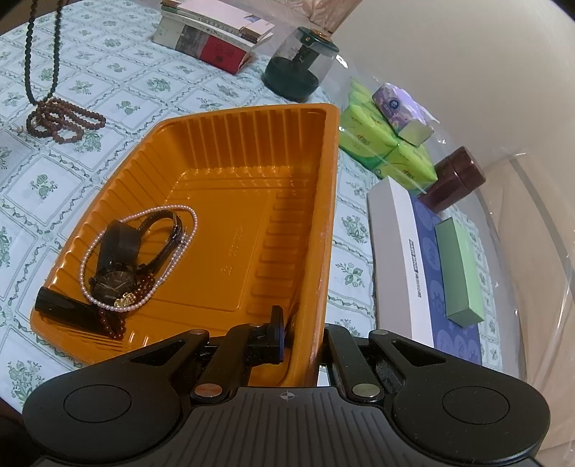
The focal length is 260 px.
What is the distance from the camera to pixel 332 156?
164 mm

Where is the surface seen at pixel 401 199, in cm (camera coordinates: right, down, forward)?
(19.3, -8.2, 42.1)

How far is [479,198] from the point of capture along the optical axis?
1.160m

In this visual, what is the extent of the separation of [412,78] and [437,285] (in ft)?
3.860

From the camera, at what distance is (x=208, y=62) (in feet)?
1.446

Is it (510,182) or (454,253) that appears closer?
(454,253)

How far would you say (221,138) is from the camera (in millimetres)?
263

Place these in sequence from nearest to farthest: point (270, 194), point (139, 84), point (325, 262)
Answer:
point (325, 262) → point (270, 194) → point (139, 84)

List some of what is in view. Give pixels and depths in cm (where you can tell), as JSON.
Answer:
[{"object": "green box", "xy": [460, 266], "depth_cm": 37.4}, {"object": "pearl necklace", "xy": [180, 248]}, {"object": "tablecloth", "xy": [129, 81], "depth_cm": 31.0}, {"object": "brown canister", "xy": [453, 180], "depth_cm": 53.4}, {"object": "dark green glass jar", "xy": [298, 68]}, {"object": "black watch", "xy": [119, 277], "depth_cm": 18.0}]

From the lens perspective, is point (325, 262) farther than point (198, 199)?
No

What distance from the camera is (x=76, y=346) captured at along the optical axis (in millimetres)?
113

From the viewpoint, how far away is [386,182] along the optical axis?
42.9 centimetres

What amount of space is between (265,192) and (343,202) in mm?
194

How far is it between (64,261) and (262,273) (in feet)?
0.519

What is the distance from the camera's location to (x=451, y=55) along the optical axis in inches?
33.84

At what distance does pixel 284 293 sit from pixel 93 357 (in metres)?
0.133

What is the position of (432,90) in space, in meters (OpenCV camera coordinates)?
(0.732, -0.802, 1.043)

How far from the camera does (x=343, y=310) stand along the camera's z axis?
323 millimetres
